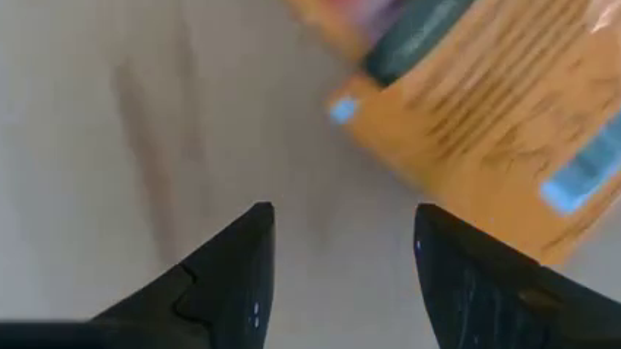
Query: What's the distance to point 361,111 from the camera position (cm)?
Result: 10.6 cm
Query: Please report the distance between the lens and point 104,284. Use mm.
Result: 116 mm
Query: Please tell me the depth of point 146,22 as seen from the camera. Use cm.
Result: 10.2 cm
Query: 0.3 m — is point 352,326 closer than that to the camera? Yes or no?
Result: yes
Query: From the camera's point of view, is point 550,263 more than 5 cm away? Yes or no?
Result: yes
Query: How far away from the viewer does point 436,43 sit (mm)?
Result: 101 mm
